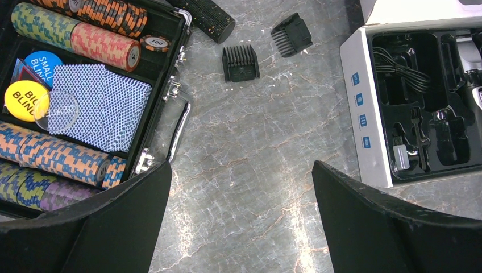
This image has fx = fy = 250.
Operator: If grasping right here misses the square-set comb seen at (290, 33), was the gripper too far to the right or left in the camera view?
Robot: Left
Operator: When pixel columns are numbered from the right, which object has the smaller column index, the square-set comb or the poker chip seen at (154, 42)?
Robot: The square-set comb
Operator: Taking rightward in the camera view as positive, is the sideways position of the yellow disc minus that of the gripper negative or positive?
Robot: Negative
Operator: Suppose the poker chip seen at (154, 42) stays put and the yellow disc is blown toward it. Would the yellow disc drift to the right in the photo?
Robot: Yes
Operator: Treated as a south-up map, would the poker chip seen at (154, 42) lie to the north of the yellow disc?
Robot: No
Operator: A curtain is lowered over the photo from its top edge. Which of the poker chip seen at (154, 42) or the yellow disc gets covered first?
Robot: The poker chip
